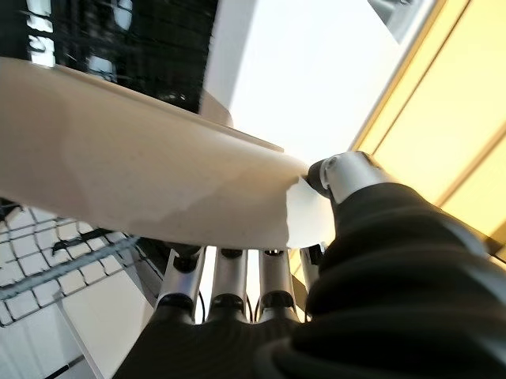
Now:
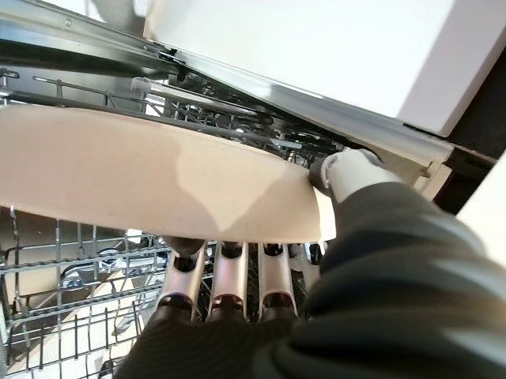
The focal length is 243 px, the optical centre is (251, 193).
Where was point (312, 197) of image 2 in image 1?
moved
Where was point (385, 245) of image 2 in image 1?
on the gripper
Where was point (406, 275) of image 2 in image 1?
on the gripper
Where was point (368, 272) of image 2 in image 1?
on the gripper
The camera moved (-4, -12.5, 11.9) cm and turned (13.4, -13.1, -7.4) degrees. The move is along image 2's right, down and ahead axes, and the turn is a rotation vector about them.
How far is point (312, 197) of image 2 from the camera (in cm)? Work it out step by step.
In image 1: it moved, so can't triangulate
Estimated depth ≈ 10.6 cm
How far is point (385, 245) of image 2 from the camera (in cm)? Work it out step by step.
In image 1: it moves with the camera, so can't triangulate
Estimated depth ≈ 5.3 cm
